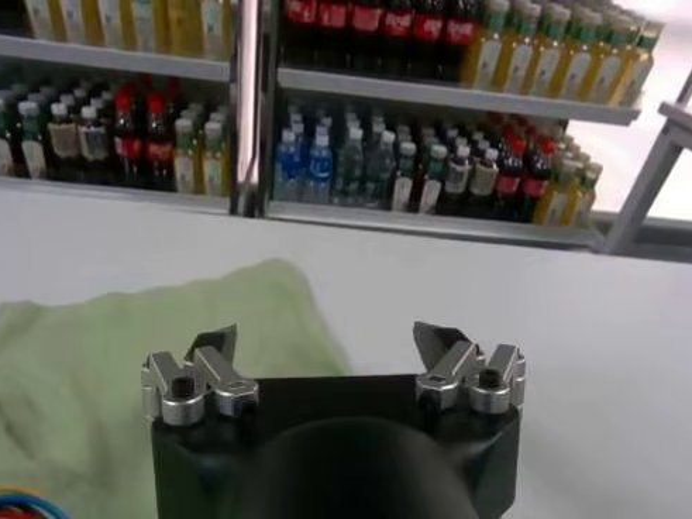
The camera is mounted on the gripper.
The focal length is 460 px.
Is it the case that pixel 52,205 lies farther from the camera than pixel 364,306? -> Yes
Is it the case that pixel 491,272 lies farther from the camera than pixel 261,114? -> No
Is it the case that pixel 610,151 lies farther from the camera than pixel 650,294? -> Yes
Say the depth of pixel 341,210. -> The estimated depth of pixel 341,210 from the camera is 113.0 centimeters.
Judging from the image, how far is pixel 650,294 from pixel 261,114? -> The distance from pixel 650,294 to pixel 261,114 is 88.0 centimeters.
